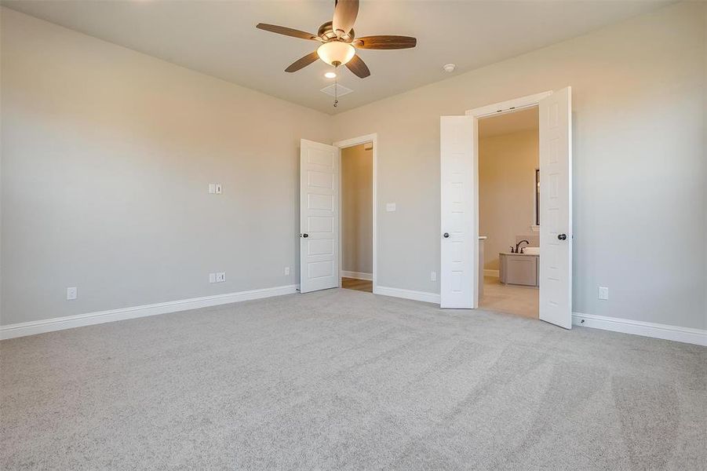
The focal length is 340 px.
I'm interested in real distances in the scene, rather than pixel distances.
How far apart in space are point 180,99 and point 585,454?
4.84m

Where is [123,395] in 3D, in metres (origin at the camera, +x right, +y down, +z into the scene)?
(-1.33, 0.92, 1.95)

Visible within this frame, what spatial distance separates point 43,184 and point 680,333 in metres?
5.91

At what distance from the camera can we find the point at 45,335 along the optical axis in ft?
10.1

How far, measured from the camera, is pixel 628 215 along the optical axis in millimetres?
3166

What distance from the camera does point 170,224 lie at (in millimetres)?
4023

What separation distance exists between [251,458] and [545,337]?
2682 millimetres

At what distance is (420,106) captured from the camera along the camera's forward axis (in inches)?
187

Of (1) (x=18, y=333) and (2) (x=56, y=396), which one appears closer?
(2) (x=56, y=396)

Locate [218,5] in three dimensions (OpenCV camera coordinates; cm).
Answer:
(-119, -202, 296)

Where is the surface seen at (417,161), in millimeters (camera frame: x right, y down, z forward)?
(913, -1052, 4785)

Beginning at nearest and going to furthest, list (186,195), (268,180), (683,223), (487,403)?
(487,403), (683,223), (186,195), (268,180)

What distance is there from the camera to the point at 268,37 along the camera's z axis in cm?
346

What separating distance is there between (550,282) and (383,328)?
5.91 feet

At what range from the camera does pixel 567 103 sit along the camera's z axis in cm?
323

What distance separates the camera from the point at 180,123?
4.12 metres

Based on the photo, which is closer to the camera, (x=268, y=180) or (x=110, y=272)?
(x=110, y=272)

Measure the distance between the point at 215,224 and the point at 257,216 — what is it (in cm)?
64

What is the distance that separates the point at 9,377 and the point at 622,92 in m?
5.40

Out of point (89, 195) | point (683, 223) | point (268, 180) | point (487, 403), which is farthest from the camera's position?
point (268, 180)

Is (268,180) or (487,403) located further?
(268,180)

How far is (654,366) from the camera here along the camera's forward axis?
2.36 meters

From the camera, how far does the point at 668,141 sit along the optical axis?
2982 millimetres
